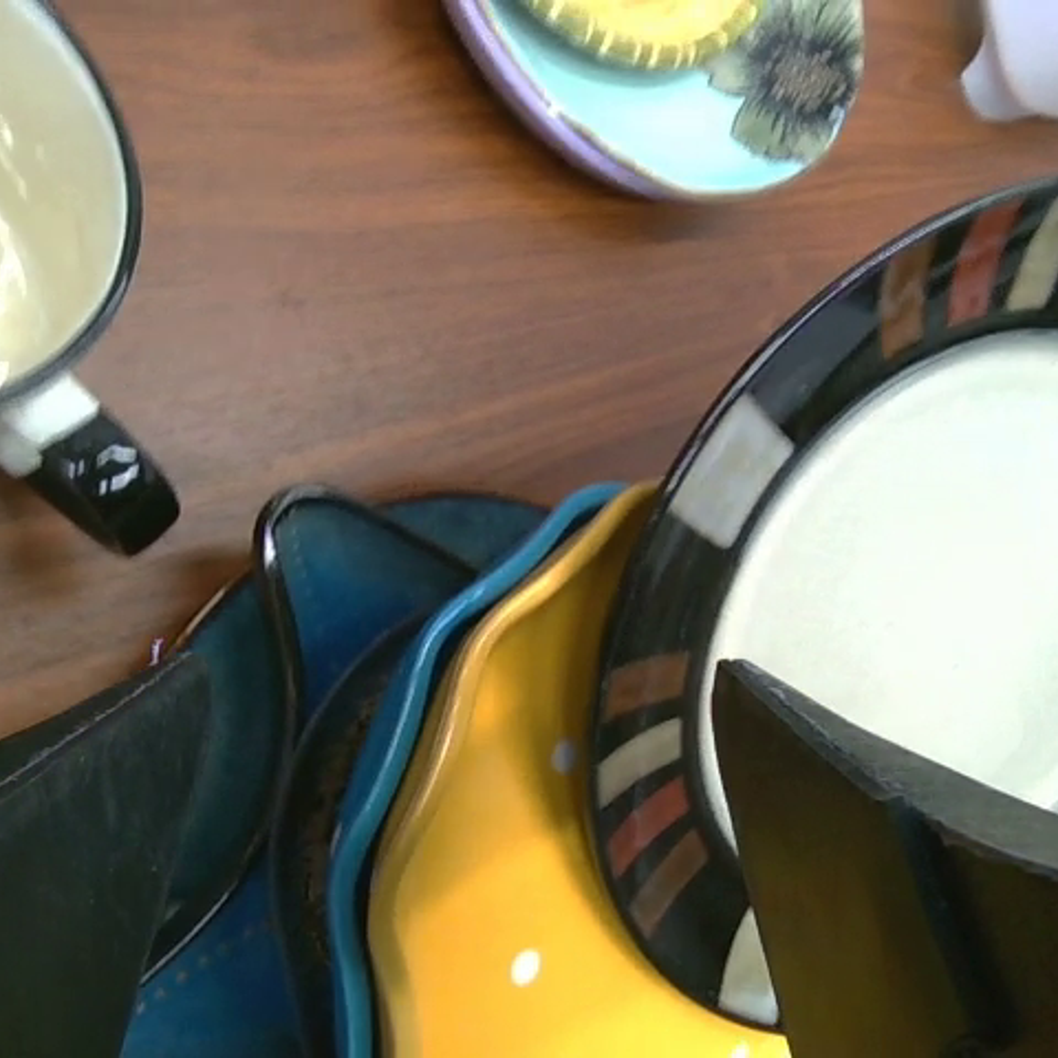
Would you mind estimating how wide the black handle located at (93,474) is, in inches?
It measures about 1.0 inches.
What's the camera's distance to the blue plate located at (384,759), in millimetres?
About 166 millimetres.
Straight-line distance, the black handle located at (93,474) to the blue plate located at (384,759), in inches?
Just about 3.0 inches.
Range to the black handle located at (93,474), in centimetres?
About 15.8 centimetres from the camera.
